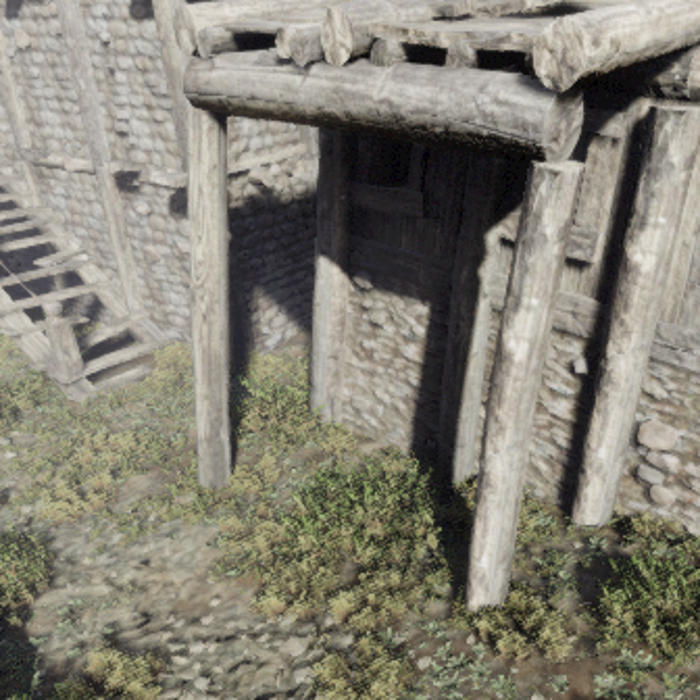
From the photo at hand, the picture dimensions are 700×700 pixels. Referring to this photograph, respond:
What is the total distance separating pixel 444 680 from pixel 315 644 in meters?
1.39

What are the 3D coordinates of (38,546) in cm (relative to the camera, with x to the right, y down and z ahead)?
(-384, 256, 898)

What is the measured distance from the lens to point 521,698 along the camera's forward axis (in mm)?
5265

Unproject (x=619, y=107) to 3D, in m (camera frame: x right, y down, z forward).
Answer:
(2.73, -2.40, 6.73)

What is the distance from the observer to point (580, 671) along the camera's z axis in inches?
212

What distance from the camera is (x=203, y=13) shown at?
778 cm

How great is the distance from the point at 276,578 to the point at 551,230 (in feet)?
16.9

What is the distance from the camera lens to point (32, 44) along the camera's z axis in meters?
14.0

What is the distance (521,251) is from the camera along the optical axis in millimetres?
5268

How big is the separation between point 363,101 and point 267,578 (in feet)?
16.7

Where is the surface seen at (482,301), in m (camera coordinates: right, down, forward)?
(1.64, -0.56, 8.10)

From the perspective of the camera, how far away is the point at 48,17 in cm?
1348

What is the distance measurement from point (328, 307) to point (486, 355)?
8.96ft

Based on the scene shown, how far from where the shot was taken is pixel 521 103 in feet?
16.7

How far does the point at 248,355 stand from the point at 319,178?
462 centimetres

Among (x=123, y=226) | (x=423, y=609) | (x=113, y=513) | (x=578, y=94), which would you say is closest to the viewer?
(x=578, y=94)

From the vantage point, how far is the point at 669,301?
6.60 metres

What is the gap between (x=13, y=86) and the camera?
48.3 feet

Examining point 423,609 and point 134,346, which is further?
point 134,346

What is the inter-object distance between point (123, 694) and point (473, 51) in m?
6.68

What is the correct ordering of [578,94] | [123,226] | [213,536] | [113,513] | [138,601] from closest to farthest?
[578,94] < [138,601] < [213,536] < [113,513] < [123,226]

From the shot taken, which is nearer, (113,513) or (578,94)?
(578,94)
